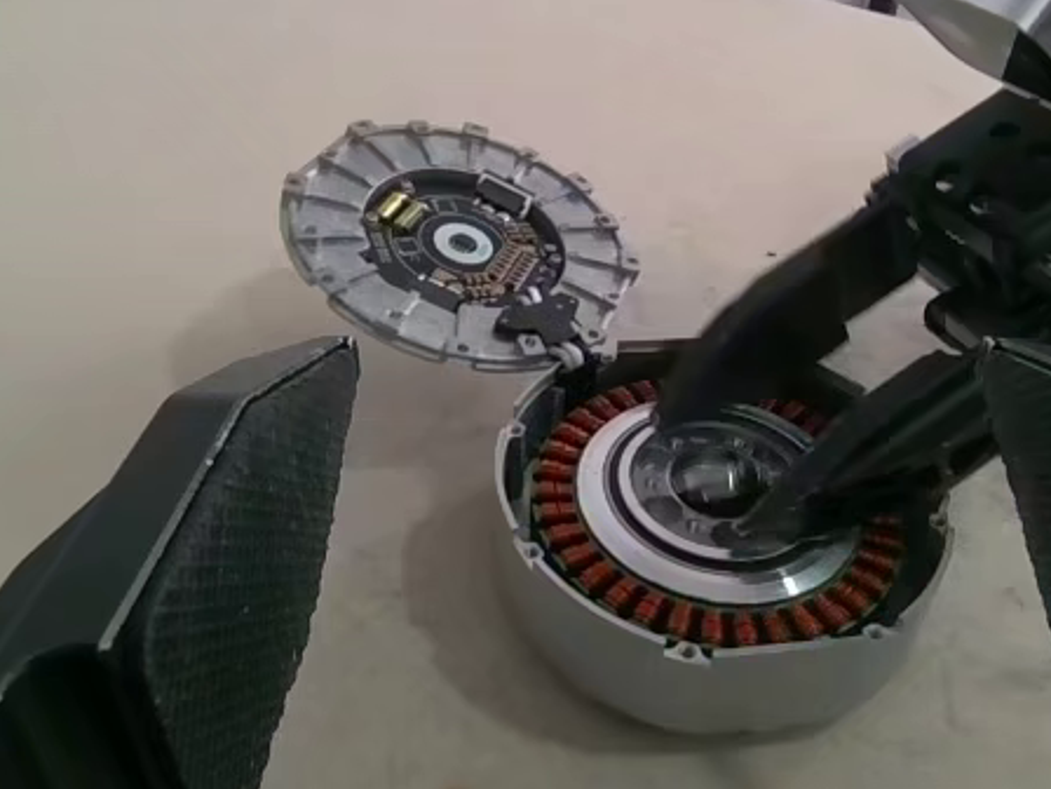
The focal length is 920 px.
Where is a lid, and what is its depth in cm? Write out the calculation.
Pixel: (439, 238)
Edge pixels: (299, 169), (608, 318)
Size in pixels = sqrt((608 - 299)^2 + (318 - 169)^2) = 343 px
True size ≈ 8.5 cm
Depth = focal length * true size / size in pixels = 920 * 8.5 / 343 = 22.8 cm
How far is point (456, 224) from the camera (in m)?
0.24
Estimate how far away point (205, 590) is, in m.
0.07
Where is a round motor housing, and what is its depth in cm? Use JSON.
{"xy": [690, 639], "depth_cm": 16.2}
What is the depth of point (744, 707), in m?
0.16
